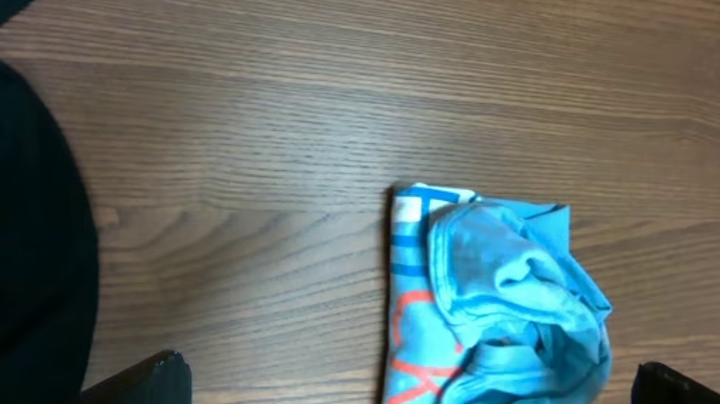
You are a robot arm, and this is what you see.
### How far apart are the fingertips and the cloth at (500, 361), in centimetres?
~26.2 cm.

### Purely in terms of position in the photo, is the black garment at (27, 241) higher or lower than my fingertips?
Higher.

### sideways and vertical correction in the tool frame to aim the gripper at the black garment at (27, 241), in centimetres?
Left by 22.2 cm; down by 5.8 cm.

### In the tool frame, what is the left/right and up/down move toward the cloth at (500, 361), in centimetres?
Right by 6.3 cm; down by 17.3 cm.

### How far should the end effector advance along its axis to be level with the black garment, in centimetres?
~15.9 cm.

